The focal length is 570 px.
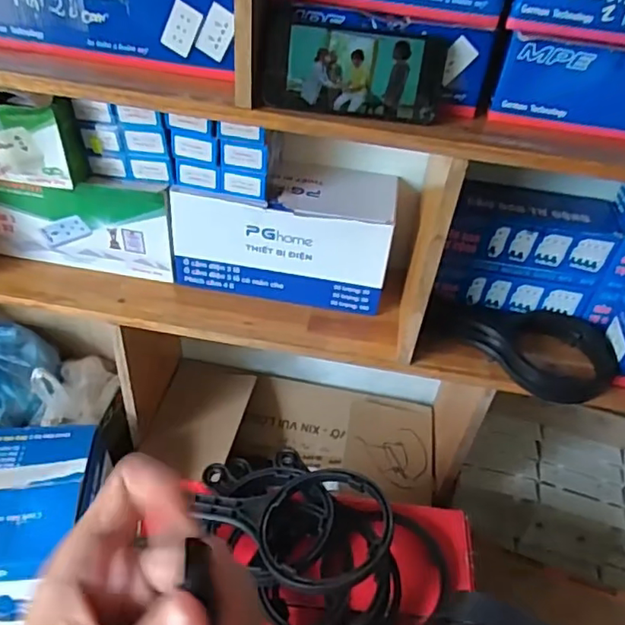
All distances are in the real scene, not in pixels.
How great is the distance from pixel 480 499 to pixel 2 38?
36.84 inches

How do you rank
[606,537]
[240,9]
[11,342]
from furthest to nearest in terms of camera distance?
[11,342] > [606,537] > [240,9]

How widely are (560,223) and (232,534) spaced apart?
52.2 centimetres

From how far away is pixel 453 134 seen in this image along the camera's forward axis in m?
0.543

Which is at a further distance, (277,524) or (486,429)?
(486,429)

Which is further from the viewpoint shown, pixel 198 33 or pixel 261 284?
pixel 261 284

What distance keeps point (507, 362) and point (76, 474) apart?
1.928ft

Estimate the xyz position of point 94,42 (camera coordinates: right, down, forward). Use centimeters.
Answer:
(-22.5, -27.9, 59.3)

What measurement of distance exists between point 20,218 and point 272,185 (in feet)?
1.132

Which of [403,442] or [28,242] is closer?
[28,242]

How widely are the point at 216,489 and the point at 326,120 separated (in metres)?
0.411

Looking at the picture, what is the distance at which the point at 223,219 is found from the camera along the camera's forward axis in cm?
72.7

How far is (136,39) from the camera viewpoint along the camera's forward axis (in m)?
0.585

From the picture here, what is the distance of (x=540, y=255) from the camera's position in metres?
0.728

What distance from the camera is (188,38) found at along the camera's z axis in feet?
1.891

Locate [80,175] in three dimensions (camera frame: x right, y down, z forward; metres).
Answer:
(-0.287, -0.170, 0.714)

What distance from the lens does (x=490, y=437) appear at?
96.3 cm

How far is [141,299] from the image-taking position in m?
0.779

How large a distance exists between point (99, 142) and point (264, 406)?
1.724 feet

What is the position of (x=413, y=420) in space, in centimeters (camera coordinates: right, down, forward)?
(17.6, 18.8, 100.4)

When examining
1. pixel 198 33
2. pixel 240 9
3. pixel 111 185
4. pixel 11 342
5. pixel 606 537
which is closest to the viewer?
pixel 240 9

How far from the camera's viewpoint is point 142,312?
760mm

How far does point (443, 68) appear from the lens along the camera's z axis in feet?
1.776
